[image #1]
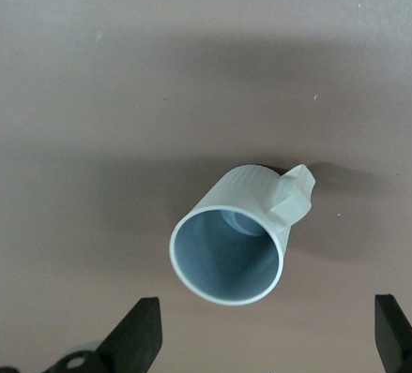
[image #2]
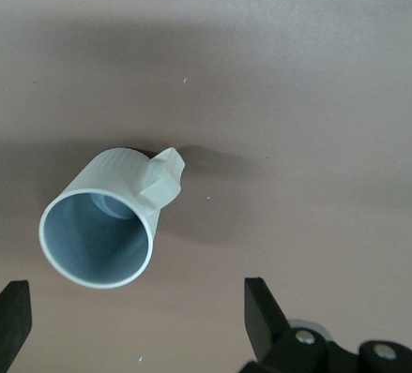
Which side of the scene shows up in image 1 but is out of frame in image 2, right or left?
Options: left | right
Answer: left
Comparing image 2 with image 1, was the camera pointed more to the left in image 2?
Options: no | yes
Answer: no
